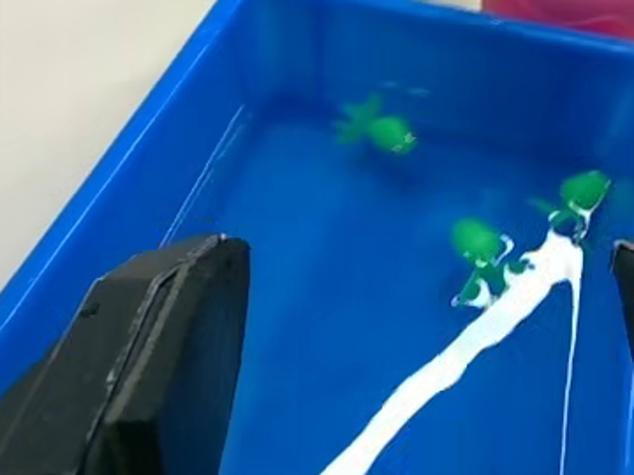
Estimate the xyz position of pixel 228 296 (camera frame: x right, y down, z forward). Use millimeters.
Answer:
(-11, 7, 87)

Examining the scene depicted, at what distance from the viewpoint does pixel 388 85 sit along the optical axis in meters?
0.307

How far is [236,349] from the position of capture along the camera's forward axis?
96mm

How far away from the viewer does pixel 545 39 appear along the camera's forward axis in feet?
0.887

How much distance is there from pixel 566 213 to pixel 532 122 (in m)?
0.044

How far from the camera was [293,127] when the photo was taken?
32.6 centimetres

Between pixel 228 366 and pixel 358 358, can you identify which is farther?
pixel 358 358

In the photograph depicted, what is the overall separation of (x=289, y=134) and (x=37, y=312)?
0.146 m

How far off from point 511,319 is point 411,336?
0.038m

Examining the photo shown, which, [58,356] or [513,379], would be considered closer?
[58,356]

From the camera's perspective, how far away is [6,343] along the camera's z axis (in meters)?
0.206

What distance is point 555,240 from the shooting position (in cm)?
27.2

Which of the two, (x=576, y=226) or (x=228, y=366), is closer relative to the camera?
(x=228, y=366)

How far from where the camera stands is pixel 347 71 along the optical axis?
1.015 feet

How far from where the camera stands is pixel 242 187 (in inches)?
12.05

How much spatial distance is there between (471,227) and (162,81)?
0.134 m

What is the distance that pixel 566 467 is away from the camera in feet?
0.708

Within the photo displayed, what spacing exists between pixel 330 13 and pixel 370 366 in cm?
15.0

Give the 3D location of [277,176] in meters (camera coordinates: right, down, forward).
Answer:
(-0.017, -0.027, 0.308)

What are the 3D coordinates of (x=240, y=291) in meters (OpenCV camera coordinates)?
(-0.010, 0.007, 0.097)

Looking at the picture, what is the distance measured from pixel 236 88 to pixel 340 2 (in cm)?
6.0
